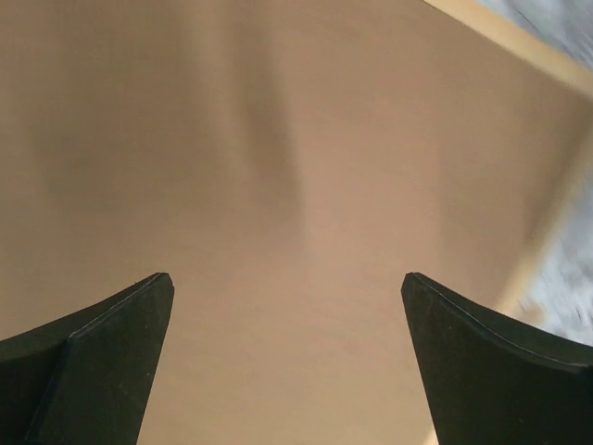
How far does the camera sit from point <65, 323>?
(a) 9.2 cm
(b) 17.5 cm
(c) 33.3 cm
(a)
Would you say point <123, 249> sits under 59 cm away from the camera?
(a) Yes
(b) No
(a)
Which one's further back, point <542, 210> or point <149, 82>?
(a) point <149, 82>
(b) point <542, 210>
(b)
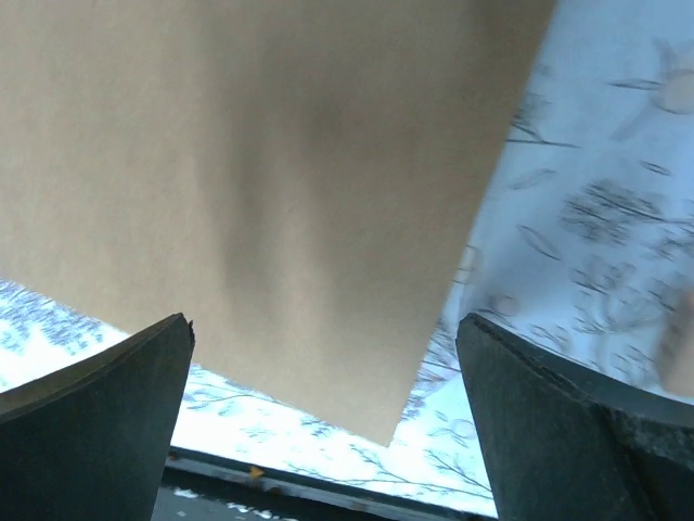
How far does the camera sit from point <479, 368>?
(a) 23.1 cm
(b) 12.8 cm
(c) 7.1 cm
(b)
Would you say point <69, 111> sits under 40 cm away from the camera?
(a) No
(b) Yes
(b)
Which one's further back, point <457, 344> or point <99, 372>?
(a) point <457, 344>
(b) point <99, 372>
(a)
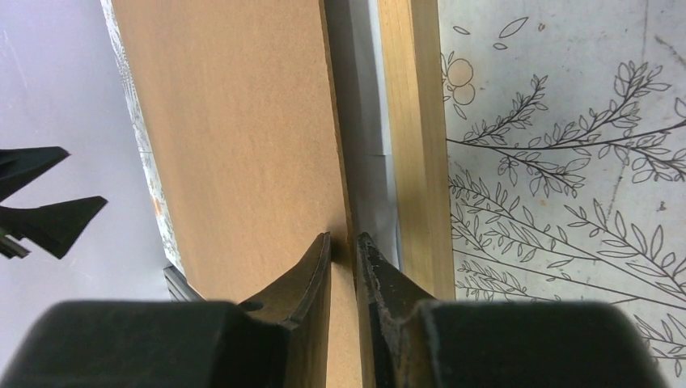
How far does the camera sit from point <566, 247>?
(a) 24.7 cm
(b) 16.7 cm
(c) 11.3 cm
(d) 7.6 cm
(c)
Would you say point <209, 244> sits under 22 cm away from the camera?
(a) No
(b) Yes
(a)
Which one's further back, point <620, 242> or point <376, 108>?
(a) point <620, 242>
(b) point <376, 108>
(b)
